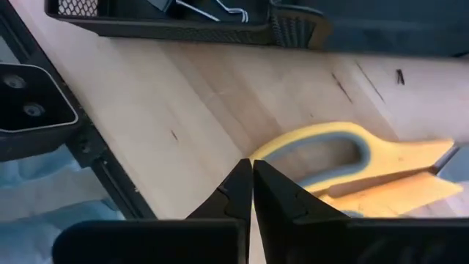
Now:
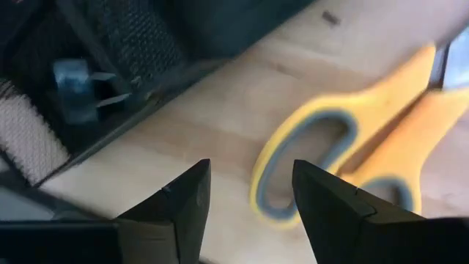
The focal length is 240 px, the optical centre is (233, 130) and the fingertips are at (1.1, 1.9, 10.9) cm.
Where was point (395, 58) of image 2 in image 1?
[423, 133]
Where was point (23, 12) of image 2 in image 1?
out of view
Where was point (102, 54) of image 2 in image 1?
out of view
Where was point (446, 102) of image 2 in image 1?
[434, 185]
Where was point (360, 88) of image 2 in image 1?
[386, 138]
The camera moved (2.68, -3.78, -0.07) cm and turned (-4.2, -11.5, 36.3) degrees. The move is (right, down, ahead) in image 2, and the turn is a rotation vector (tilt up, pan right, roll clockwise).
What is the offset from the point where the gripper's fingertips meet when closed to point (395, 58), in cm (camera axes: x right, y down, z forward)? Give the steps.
Same point in image 1: (423, 133)
Lens distortion: small
With the camera's turn undone = (423, 133) rotated by (4.2, 11.5, -36.3) degrees = (467, -41)
Shift in y = -41 - 58 = -99 px
Pixels from centre = -41 - 130 = -171 px
Depth = (focal length × move down - pixels from centre × move ahead) / shift = (240 × (-3.78) - (-171) × (-0.07)) / (-99) = (-907.2 - 11.97) / (-99) = -919.17 / (-99) = 9.3 cm
Right of the camera = (x - centre x) × depth / focal length = (395 - 233) × 9.3 / 240 = 6.3 cm
Down from the camera = (y - centre y) × depth / focal length = (58 - 130) × 9.3 / 240 = -2.8 cm
From the fingertips = (right, down, depth) - fingertips = (6.3, -2.8, 9.3) - (1.1, 1.9, 10.9) = (5.2, -4.7, -1.6) cm
Would closing now pinch that exact spot? no
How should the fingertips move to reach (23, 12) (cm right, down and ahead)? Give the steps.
Same point in image 1: out of view, so can't triangulate
Depth ≈ 12.6 cm
Right of the camera = (x - centre x) × depth / focal length = (23 - 233) × 12.6 / 240 = -11.0 cm
Down from the camera = (y - centre y) × depth / focal length = (12 - 130) × 12.6 / 240 = -6.2 cm
From the fingertips = (right, down, depth) - fingertips = (-11.0, -6.2, 12.6) - (1.1, 1.9, 10.9) = (-12.1, -8.1, 1.7) cm
Would closing now pinch that exact spot? no
